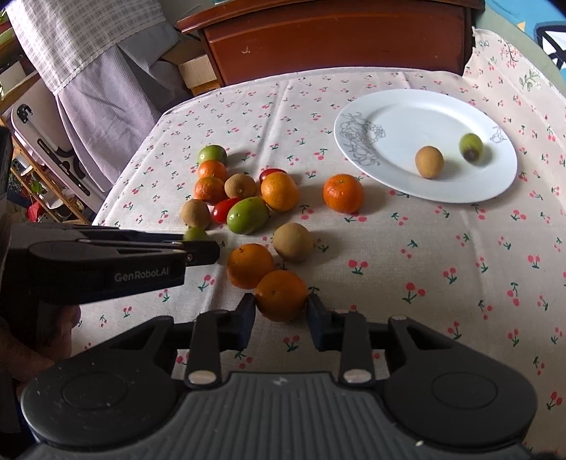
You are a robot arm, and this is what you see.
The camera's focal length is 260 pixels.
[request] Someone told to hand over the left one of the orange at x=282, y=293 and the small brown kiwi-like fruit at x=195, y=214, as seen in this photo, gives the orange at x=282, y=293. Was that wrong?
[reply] yes
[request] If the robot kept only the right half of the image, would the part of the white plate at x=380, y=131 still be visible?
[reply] yes
